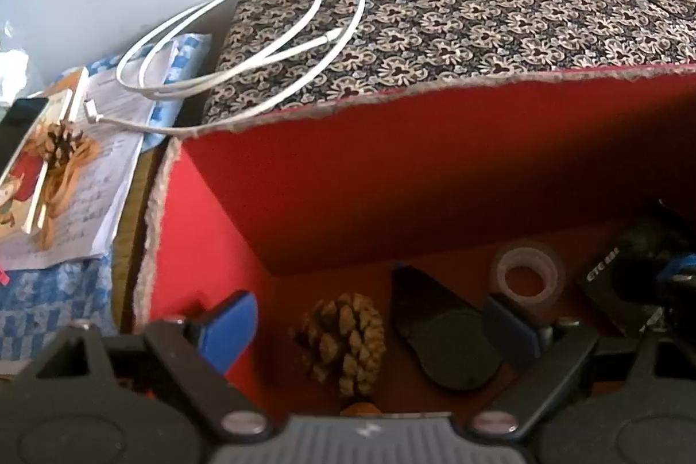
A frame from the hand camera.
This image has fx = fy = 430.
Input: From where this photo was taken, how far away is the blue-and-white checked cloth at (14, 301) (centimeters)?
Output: About 27.9 centimeters
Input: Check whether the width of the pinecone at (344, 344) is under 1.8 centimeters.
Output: No
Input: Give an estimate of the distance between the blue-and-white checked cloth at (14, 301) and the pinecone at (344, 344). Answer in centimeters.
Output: About 33.2 centimeters
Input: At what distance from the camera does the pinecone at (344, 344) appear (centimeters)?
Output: About 18.1 centimeters
